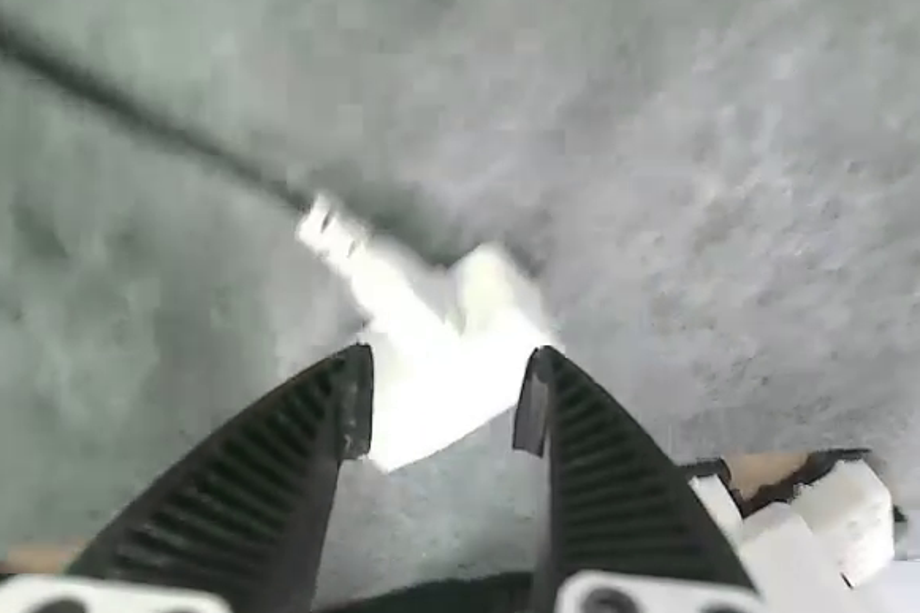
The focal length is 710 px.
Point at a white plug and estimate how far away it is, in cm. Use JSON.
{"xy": [453, 335], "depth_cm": 15.7}
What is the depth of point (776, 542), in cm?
23.3
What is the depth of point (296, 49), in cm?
13.2
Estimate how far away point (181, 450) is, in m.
0.179
